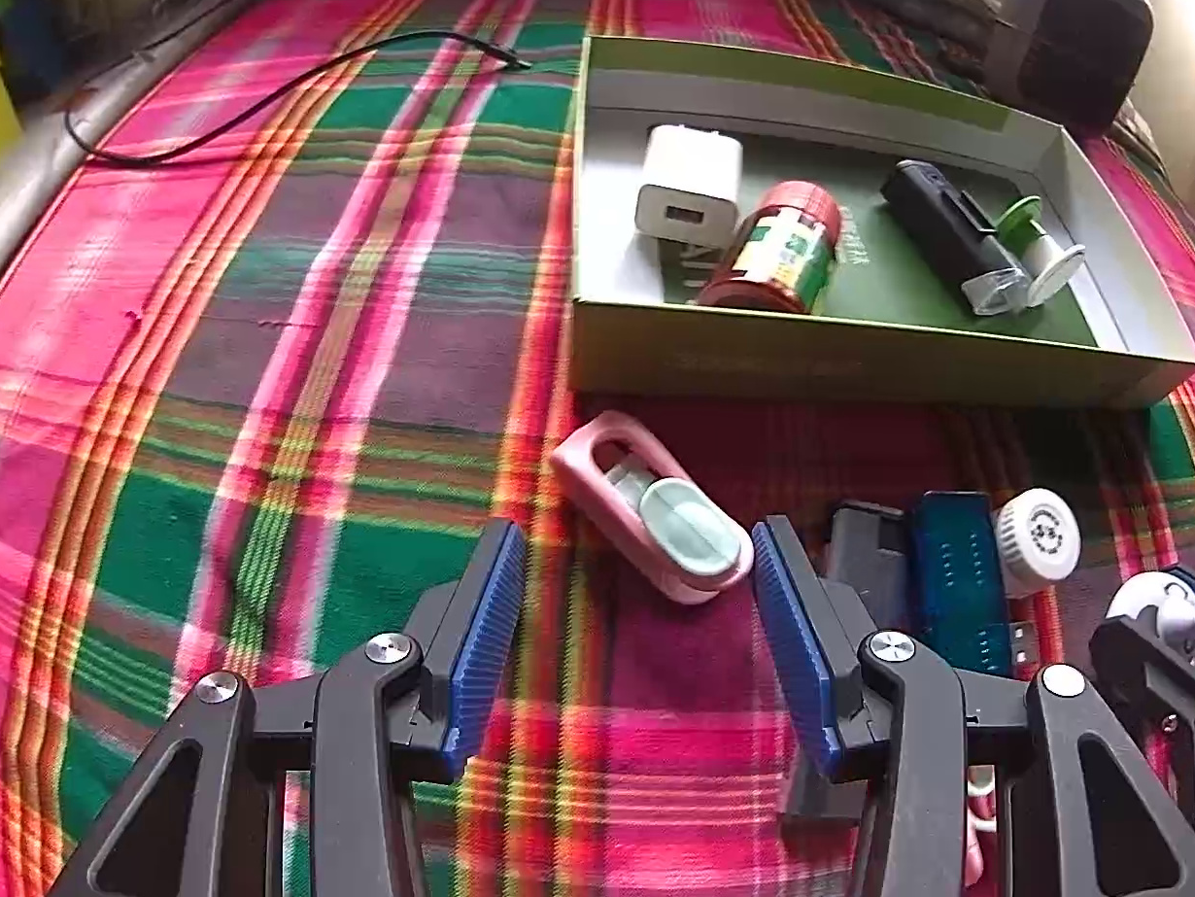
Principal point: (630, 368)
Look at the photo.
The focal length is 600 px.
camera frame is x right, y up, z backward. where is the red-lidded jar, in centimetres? (3.7, 3.4, -15.0)
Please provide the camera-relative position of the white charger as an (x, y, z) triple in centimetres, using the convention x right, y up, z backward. (1.7, 6.0, -17.8)
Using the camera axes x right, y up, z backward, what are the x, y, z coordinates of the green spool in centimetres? (15.5, 5.0, -18.8)
